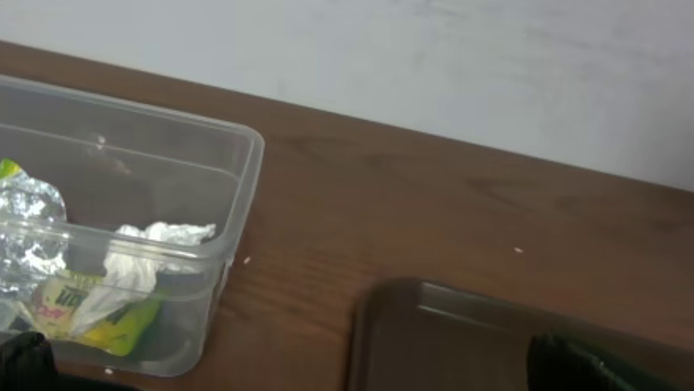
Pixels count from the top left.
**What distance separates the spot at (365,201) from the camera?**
47.5 cm from the camera.

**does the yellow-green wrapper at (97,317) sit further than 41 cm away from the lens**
No.

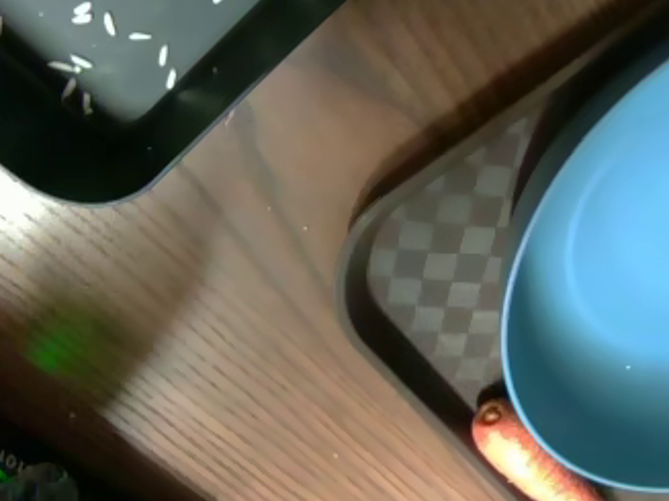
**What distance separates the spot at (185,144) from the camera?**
20.1 cm from the camera.

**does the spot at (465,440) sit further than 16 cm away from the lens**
Yes.

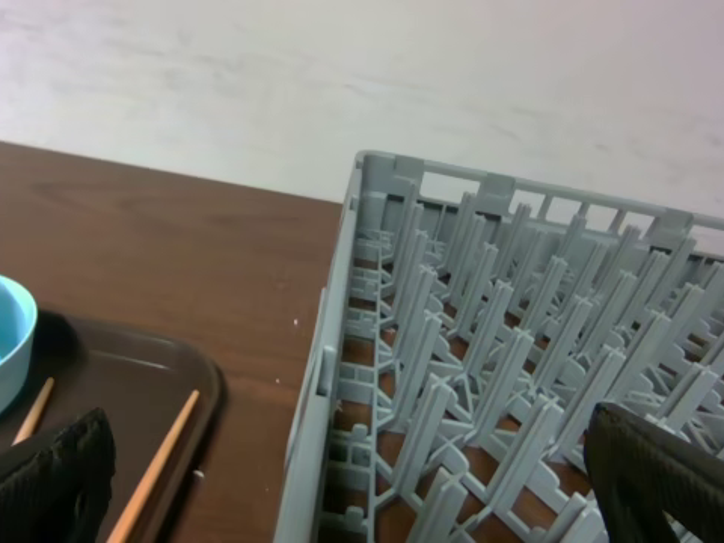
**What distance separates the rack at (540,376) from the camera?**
36.0 cm from the camera.

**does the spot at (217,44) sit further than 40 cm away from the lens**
Yes.

